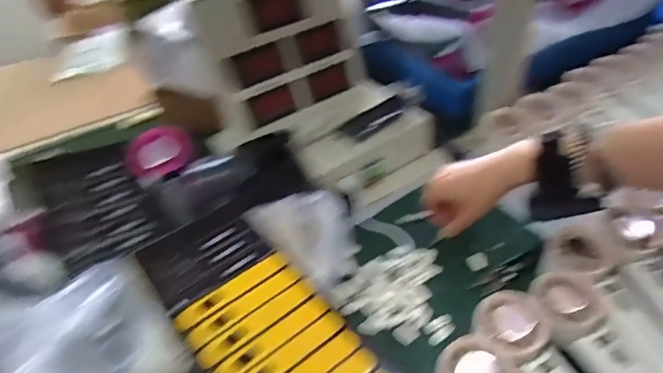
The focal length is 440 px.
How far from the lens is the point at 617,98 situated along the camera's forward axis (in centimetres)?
61.0

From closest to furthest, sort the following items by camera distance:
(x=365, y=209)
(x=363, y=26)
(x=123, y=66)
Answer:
(x=365, y=209) < (x=363, y=26) < (x=123, y=66)

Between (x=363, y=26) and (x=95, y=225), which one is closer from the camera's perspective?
(x=95, y=225)

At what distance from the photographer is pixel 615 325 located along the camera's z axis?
1.200 feet

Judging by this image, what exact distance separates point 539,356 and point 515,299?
50 millimetres

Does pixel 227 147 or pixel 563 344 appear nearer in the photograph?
pixel 563 344

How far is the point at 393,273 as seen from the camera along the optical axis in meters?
0.474

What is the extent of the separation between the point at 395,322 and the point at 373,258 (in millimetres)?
85

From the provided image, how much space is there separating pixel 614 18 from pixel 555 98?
0.328 metres

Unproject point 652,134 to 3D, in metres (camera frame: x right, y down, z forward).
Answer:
(0.269, -0.044, 0.354)

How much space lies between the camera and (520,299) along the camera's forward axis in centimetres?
37.9

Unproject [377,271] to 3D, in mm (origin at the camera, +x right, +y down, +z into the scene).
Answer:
(51, 93, 479)

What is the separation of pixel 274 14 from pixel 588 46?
0.484 m

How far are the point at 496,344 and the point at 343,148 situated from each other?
0.302m

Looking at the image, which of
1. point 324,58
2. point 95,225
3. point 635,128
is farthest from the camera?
point 324,58

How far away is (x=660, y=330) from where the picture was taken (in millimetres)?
369

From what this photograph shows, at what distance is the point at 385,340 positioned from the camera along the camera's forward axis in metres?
0.420

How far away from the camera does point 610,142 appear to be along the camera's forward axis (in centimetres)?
36.8

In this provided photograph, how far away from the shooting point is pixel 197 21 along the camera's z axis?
22.51 inches

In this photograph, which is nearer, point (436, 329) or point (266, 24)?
point (436, 329)

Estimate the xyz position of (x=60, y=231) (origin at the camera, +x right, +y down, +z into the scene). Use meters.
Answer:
(-0.278, 0.047, 0.468)

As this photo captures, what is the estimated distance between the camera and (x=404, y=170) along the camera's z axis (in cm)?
57.6

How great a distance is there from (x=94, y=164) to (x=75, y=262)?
0.392 feet
